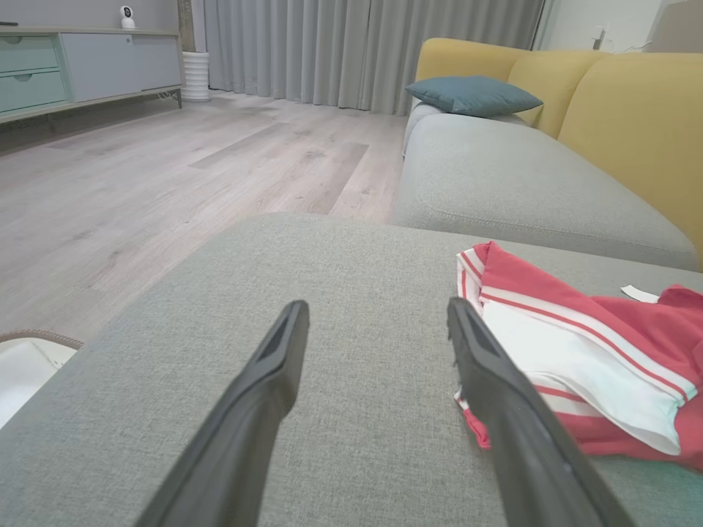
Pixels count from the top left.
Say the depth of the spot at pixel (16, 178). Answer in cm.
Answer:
approximately 142.7 centimeters
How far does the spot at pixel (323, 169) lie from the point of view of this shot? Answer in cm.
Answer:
approximately 184.3 centimeters
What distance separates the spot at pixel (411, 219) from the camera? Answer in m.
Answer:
approximately 0.677 meters
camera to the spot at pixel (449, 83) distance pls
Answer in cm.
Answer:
approximately 167.9 centimeters
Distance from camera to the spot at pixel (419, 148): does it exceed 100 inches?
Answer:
no
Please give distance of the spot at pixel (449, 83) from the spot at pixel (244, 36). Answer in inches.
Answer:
approximately 104.0 inches
